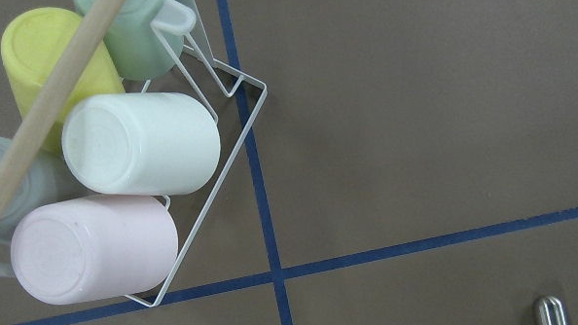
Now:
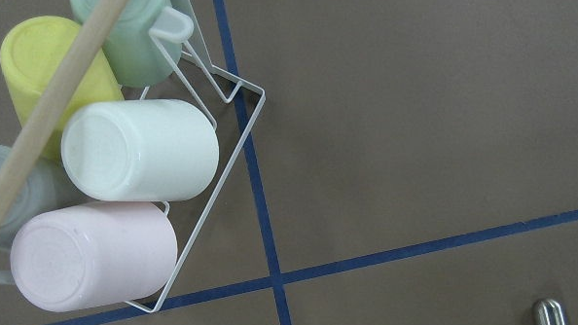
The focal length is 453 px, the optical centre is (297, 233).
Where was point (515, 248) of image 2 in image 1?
[516, 245]
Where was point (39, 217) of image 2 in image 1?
[40, 209]
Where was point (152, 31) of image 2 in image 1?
[154, 23]
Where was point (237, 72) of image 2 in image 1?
[239, 66]
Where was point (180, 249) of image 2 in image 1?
[181, 243]
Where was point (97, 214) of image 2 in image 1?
[98, 207]
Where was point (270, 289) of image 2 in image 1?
[271, 284]
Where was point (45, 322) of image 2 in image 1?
[45, 315]
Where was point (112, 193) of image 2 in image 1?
[113, 185]
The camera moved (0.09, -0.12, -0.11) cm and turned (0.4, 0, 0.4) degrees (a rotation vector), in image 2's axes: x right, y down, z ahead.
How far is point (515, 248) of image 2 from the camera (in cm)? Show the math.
Match in image 1: (516, 245)
Lens distortion: small
With the camera's turn undone = (516, 245) rotated by (-0.4, 0, -0.4) degrees = (516, 247)
Disparity in x = 516 - 515 = 1 px, too small to triangulate
Depth ≈ 41.4 cm
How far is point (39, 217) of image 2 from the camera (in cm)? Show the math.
Match in image 1: (40, 209)
Lens distortion: small
With the camera's turn undone = (40, 209) rotated by (-0.4, 0, -0.4) degrees = (40, 214)
Disparity in y = 214 - 217 = -3 px, too small to triangulate
Depth ≈ 25.5 cm
